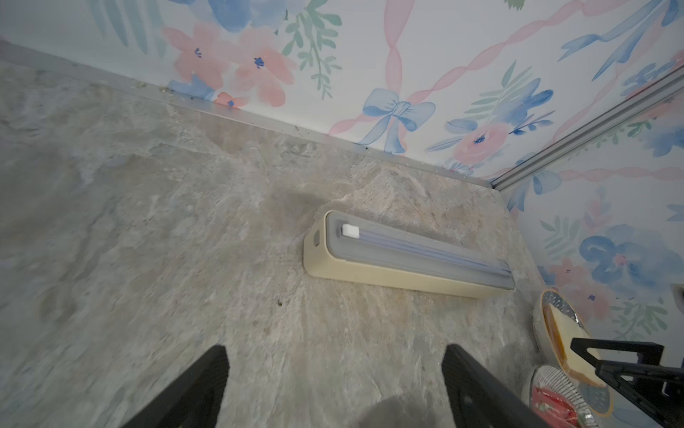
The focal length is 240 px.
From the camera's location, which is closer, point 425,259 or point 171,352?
point 171,352

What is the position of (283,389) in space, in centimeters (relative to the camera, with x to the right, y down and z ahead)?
(-4.7, 14.3, 21.3)

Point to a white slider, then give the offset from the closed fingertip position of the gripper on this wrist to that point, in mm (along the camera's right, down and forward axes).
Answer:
(350,230), offset (13, -38, 147)

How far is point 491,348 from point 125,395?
460 mm

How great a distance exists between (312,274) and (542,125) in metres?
0.625

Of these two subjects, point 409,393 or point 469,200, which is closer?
point 409,393

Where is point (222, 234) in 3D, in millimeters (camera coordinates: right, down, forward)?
(-115, 16, 242)

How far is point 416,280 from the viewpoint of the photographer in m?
0.310

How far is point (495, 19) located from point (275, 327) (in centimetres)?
45.0

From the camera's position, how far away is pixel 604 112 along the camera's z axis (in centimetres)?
55.8

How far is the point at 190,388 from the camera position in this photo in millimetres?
70

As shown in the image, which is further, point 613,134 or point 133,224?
point 613,134

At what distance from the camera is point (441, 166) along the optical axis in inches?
23.71

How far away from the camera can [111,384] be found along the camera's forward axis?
16.2 cm

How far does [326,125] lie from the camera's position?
1.333ft

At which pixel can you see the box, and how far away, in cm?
[403, 256], 28.0 cm

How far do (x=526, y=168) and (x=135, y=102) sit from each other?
0.858 metres

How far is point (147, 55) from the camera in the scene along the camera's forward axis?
0.262 metres

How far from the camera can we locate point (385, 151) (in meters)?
0.497
